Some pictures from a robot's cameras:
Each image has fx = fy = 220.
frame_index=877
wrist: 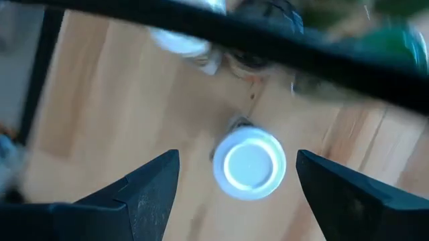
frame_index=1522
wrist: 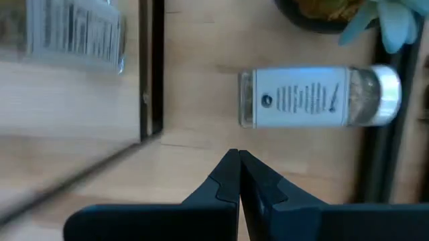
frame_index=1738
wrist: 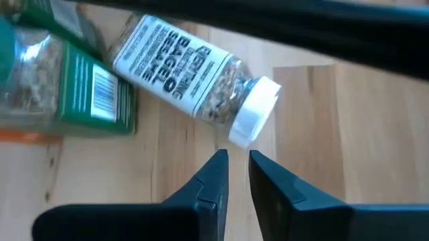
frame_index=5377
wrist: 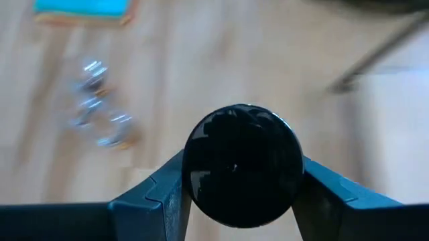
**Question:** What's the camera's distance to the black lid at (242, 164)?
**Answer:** around 3.1 in

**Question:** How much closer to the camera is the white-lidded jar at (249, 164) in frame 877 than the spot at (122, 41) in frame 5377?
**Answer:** 6.9 in

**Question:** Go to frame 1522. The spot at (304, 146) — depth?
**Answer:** around 8.3 in

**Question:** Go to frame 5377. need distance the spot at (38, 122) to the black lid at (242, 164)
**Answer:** around 12.2 in

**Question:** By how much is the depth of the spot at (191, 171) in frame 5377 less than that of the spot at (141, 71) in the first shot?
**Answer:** 6.3 in

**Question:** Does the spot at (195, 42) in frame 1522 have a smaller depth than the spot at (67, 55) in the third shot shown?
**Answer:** no

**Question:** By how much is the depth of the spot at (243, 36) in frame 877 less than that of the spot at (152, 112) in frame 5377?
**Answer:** 5.8 in

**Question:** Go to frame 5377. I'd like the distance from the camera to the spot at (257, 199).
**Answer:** around 3.0 in

